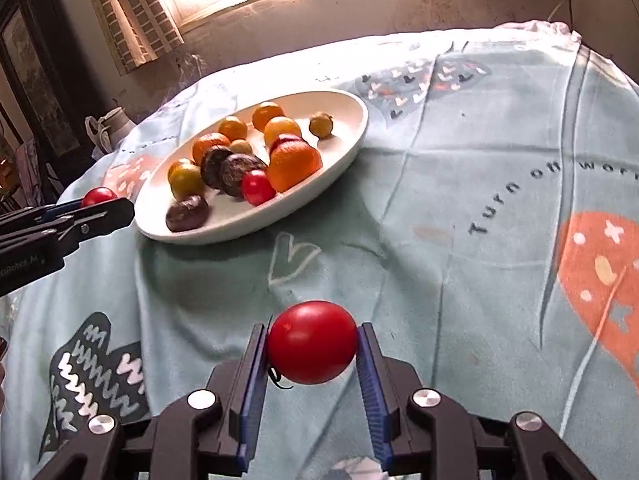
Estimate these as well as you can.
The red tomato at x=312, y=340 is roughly 30 mm across.
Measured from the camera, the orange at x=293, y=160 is 255 mm away.
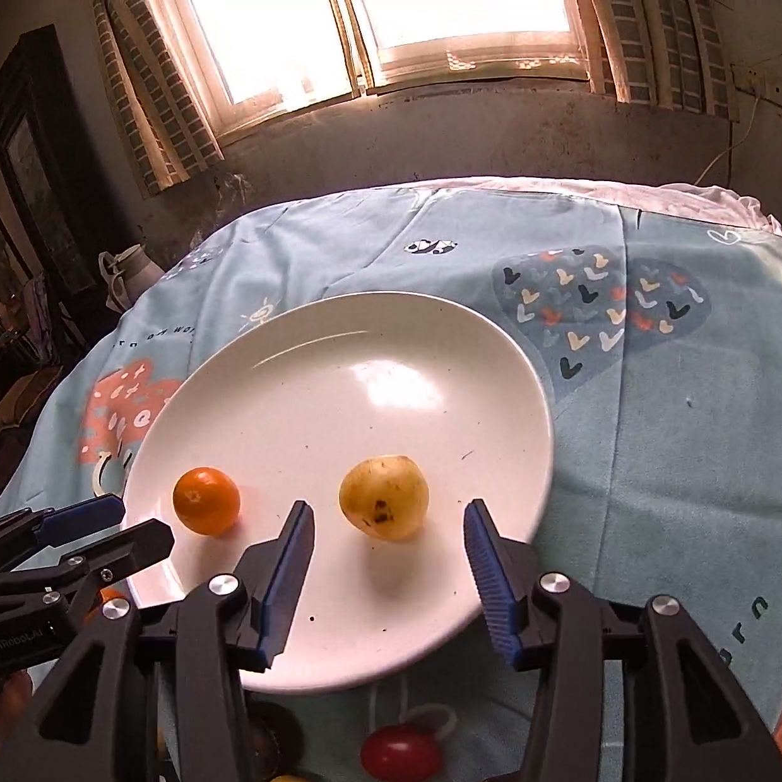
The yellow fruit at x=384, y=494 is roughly 38 mm across.
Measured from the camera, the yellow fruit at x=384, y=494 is 154 mm away.
